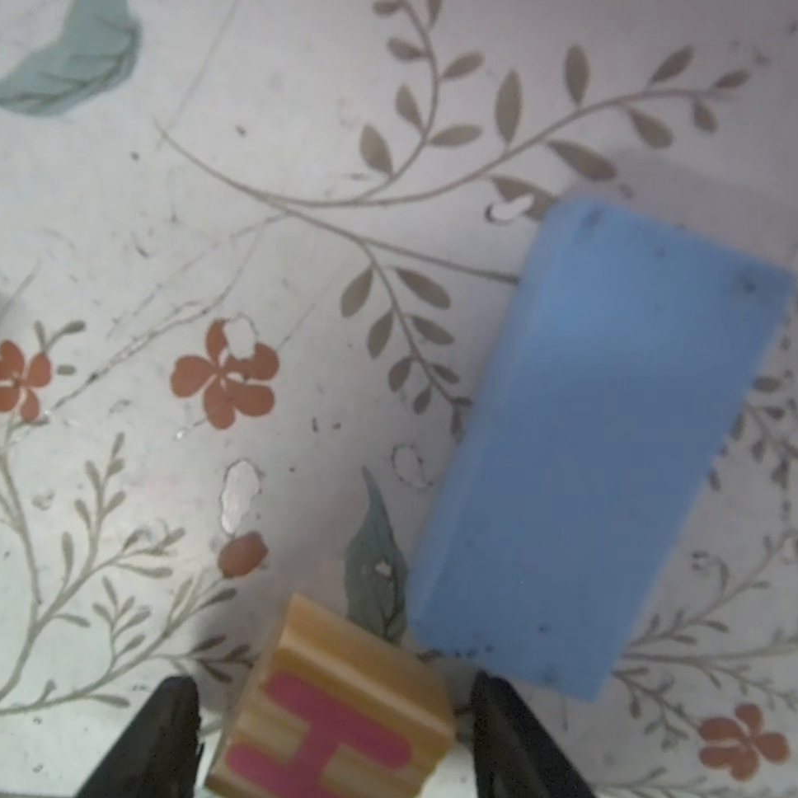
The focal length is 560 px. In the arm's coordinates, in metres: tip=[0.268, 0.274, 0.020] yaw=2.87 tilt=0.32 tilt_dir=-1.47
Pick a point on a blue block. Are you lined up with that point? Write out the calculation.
Blue block: at (645, 317)
Where the gripper would land: (330, 713)
Gap right in the picture ≈ 0.041 m
Gap up in the picture ≈ 0.063 m
Picture right, in the arm's axes = (cos(yaw), sin(yaw)) = (cos(2.87), sin(2.87)) = (-0.963, 0.268)
Picture up, in the arm's axes = (-sin(yaw), cos(yaw)) = (-0.268, -0.963)
Move = gap right · picture right + gap up · picture up = 0.041 · (-0.963, 0.268) + 0.063 · (-0.268, -0.963) = (-0.056, -0.050) m
Goal = tip + move = (0.268, 0.274) + (-0.056, -0.050) = (0.212, 0.224) m
Distance to move = √((-0.056)² + (-0.050)²) = 0.075 m
Lined up (within 0.02 m)? 0.075 ≥ 0.02, so no
